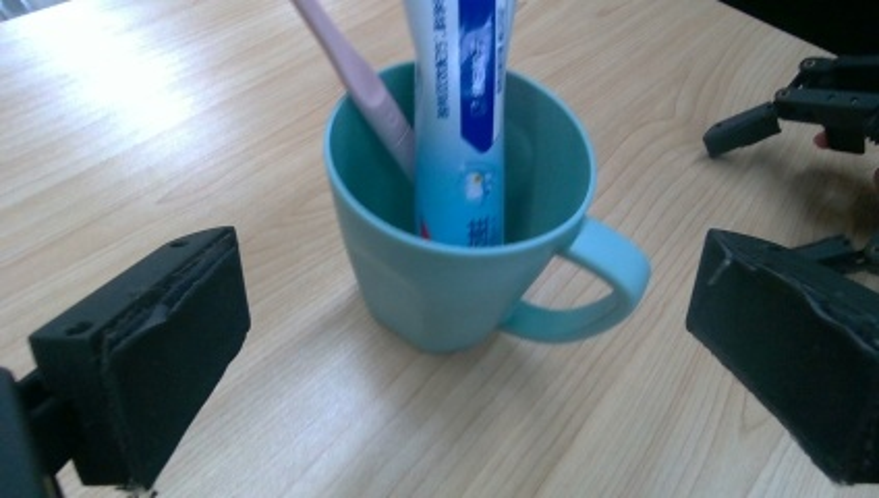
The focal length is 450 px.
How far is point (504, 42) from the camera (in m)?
0.132
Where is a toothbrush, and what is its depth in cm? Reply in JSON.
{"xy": [367, 90], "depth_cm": 14.9}
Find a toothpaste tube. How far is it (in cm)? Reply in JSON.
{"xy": [463, 28], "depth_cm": 12.5}
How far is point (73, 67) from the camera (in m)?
0.290
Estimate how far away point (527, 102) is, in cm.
17.0
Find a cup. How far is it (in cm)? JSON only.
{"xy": [440, 291], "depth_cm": 14.4}
